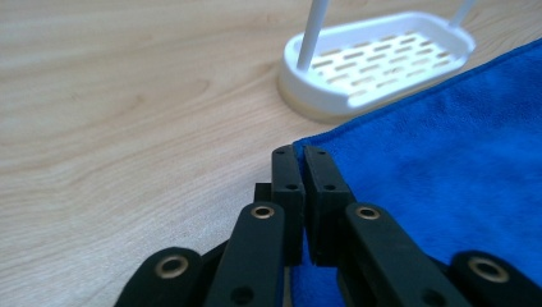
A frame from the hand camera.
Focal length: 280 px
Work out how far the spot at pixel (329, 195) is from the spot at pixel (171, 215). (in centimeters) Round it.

8 centimeters.

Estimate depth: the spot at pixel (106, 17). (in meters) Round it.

0.21 meters.

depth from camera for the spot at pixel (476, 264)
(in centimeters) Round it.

6 centimeters.

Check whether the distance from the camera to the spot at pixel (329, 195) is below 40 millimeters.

No.

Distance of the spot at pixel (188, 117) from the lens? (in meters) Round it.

0.16 meters.

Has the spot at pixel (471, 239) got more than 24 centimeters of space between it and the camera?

No.

